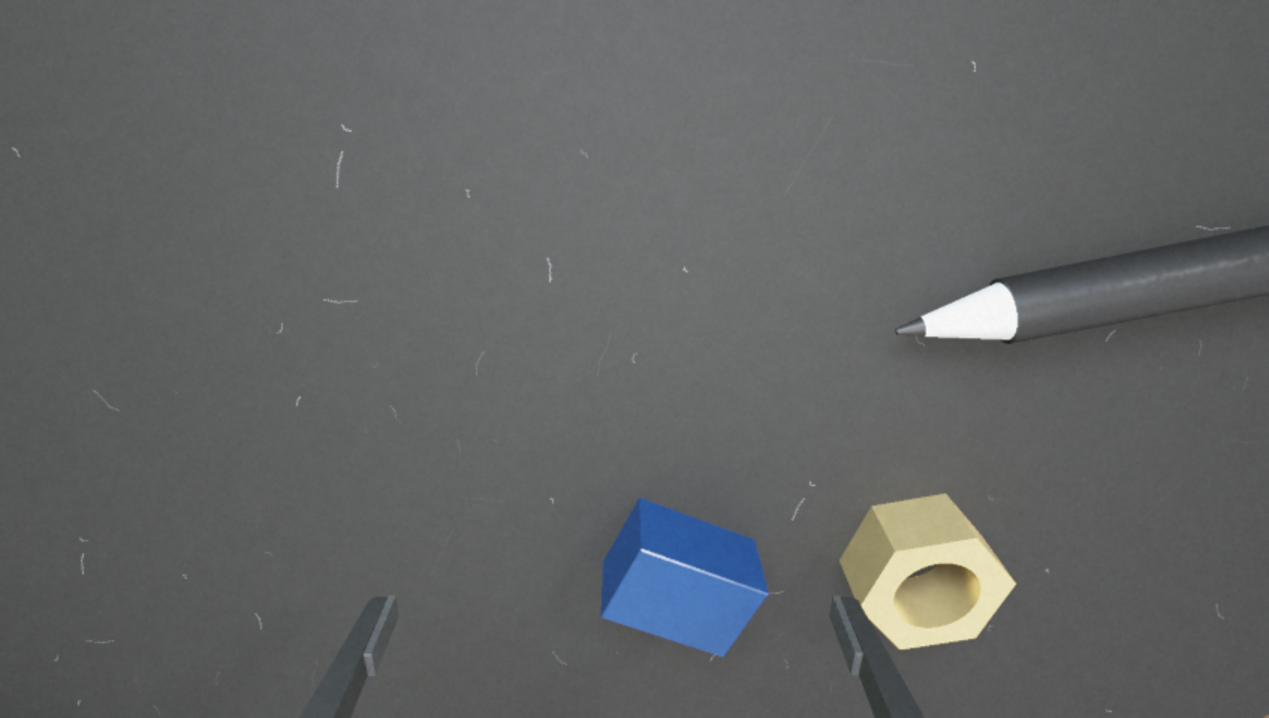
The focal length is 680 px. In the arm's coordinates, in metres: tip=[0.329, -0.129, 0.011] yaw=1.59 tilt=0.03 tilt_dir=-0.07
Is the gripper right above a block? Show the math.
Block: pixel (681, 579)
Going straight down, the gripper lands at: (617, 501)
Offset right in the picture ≈ 0.018 m
Offset up in the picture ≈ -0.008 m
Picture right, in the arm's axes = (cos(yaw), sin(yaw)) = (cos(1.59), sin(1.59)) = (-0.019, 1.000)
Picture up, in the arm's axes = (-sin(yaw), cos(yaw)) = (-1.000, -0.019)
Move = offset right × picture right + offset up × picture up = 0.018 × (-0.019, 1.000) + (-0.008) × (-1.000, -0.019) = (0.008, 0.018) m
New position = tip + move = (0.329, -0.129) + (0.008, 0.018) = (0.337, -0.111) m
Length of the move = √(0.008² + 0.018²) = 0.01970 m
Lined up (within 0.02 m)? 0.01970 < 0.02, so yes
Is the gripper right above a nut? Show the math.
Nut: pixel (933, 593)
Going straight down, the gripper lands at: (617, 501)
Offset right in the picture ≈ 0.098 m
Offset up in the picture ≈ -0.028 m
Picture right, in the arm's axes = (cos(yaw), sin(yaw)) = (cos(1.59), sin(1.59)) = (-0.019, 1.000)
Picture up, in the arm's axes = (-sin(yaw), cos(yaw)) = (-1.000, -0.019)
Move = offset right × picture right + offset up × picture up = 0.098 × (-0.019, 1.000) + (-0.028) × (-1.000, -0.019) = (0.026, 0.099) m
New position = tip + move = (0.329, -0.129) + (0.026, 0.099) = (0.355, -0.030) m
Length of the move = √(0.026² + 0.099²) = 0.102 m
Lined up (within 0.02 m)? 0.102 ≥ 0.02, so no
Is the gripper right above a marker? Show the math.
Marker: pixel (1108, 290)
Going straight down, the gripper lands at: (617, 501)
Offset right in the picture ≈ 0.116 m
Offset up in the picture ≈ 0.074 m
Picture right, in the arm's axes = (cos(yaw), sin(yaw)) = (cos(1.59), sin(1.59)) = (-0.019, 1.000)
Picture up, in the arm's axes = (-sin(yaw), cos(yaw)) = (-1.000, -0.019)
Move = offset right × picture right + offset up × picture up = 0.116 × (-0.019, 1.000) + 0.074 × (-1.000, -0.019) = (-0.076, 0.115) m
New position = tip + move = (0.329, -0.129) + (-0.076, 0.115) = (0.253, -0.014) m
Length of the move = √((-0.076)² + 0.115²) = 0.138 m
Lined up (within 0.02 m)? 0.138 ≥ 0.02, so no
